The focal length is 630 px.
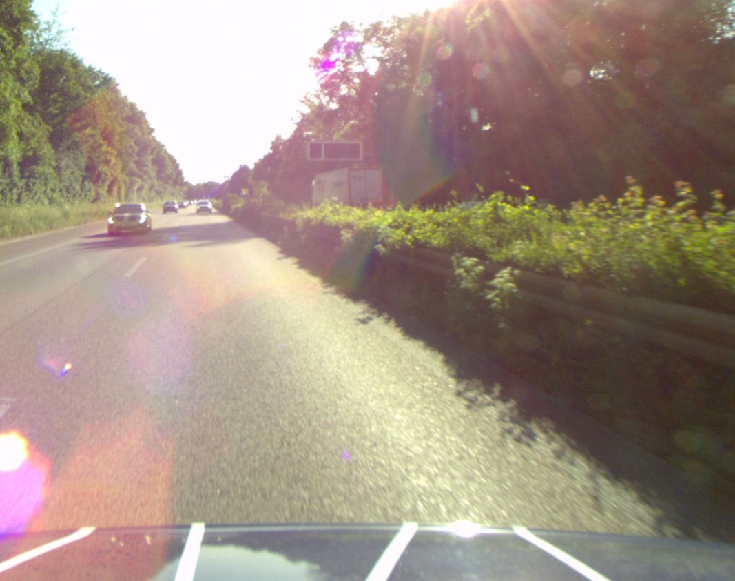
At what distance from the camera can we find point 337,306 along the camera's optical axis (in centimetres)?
954

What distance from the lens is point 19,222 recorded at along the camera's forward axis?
25.1 meters

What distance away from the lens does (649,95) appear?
111 feet

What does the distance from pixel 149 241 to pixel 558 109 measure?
28104 millimetres

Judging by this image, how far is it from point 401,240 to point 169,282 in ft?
15.4

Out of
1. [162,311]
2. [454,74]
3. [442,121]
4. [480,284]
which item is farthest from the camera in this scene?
[442,121]

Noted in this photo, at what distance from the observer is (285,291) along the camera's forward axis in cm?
1086

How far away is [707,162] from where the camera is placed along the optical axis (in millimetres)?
28864

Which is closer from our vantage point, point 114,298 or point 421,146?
point 114,298

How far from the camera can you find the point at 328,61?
218ft

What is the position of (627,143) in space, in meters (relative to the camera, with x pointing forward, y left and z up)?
(32.64, -11.34, 7.01)

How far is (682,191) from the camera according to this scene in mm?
29263

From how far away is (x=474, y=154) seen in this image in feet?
161

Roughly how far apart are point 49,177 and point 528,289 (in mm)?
45004

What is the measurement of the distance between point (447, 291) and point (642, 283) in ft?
13.8

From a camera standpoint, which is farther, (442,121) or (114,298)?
(442,121)

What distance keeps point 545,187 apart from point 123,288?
31.8m

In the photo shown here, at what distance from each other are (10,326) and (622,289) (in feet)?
22.9

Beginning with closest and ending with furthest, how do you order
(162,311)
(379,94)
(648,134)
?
(162,311), (648,134), (379,94)

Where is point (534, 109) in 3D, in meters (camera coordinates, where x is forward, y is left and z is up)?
(40.46, -9.33, 10.97)

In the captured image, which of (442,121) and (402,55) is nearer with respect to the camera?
(442,121)

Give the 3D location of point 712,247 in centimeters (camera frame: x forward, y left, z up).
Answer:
(579, -255, 38)

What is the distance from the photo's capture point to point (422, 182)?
57.7m
